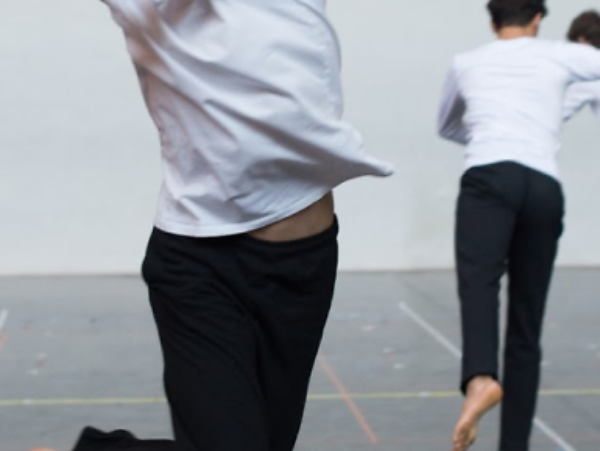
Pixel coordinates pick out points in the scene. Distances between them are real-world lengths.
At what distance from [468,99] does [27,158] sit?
21.2 ft

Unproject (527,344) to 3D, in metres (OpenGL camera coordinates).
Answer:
(0.71, -0.37, -4.69)

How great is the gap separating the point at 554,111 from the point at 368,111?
20.3 ft

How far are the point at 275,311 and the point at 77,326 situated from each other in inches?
221

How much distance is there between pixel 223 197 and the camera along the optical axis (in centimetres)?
263

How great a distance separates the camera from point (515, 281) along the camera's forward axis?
4.73 metres

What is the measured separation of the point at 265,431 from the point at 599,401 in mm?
3548

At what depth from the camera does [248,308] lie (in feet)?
8.83

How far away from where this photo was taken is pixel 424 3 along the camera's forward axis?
426 inches

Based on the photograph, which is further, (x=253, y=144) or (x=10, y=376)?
(x=10, y=376)

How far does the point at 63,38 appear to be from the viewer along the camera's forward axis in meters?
10.7

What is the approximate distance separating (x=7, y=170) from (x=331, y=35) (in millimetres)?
8393

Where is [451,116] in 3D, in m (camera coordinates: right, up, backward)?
(0.50, 0.36, -4.96)

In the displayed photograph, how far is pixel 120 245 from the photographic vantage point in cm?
1087

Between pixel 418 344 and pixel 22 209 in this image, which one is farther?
pixel 22 209

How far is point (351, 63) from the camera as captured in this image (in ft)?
35.6

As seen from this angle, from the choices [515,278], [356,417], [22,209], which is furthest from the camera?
[22,209]

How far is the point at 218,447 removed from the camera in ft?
8.47

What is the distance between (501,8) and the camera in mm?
4841

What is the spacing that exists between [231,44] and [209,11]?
0.07m

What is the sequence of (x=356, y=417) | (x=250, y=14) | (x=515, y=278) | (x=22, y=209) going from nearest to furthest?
(x=250, y=14)
(x=515, y=278)
(x=356, y=417)
(x=22, y=209)

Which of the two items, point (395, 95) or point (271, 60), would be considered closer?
point (271, 60)

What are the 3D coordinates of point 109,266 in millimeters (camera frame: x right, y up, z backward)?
(-1389, -296, -10870)
